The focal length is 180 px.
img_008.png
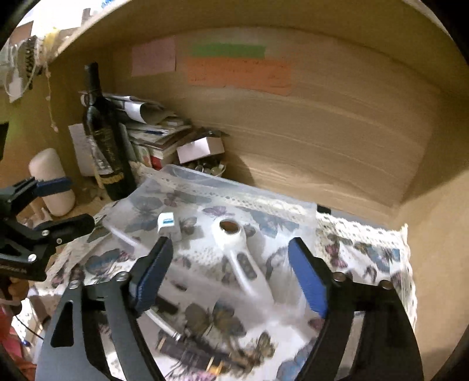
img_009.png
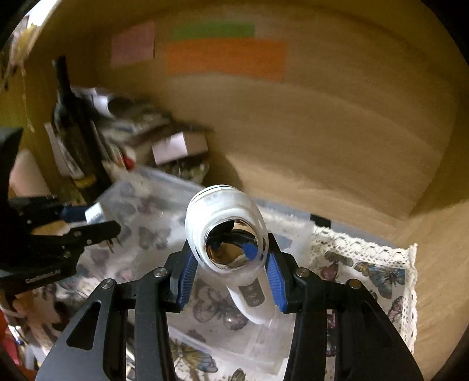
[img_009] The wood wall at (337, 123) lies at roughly twenty-one centimetres from the camera.
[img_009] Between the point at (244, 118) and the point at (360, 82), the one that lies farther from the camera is the point at (244, 118).
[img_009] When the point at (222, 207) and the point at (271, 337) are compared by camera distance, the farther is the point at (271, 337).
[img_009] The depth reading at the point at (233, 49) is twenty centimetres.
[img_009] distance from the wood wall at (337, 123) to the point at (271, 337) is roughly twenty-nine centimetres
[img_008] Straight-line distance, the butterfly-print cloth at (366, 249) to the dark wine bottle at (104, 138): fifty-two centimetres.
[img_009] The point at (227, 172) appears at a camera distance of thirty-five centimetres.
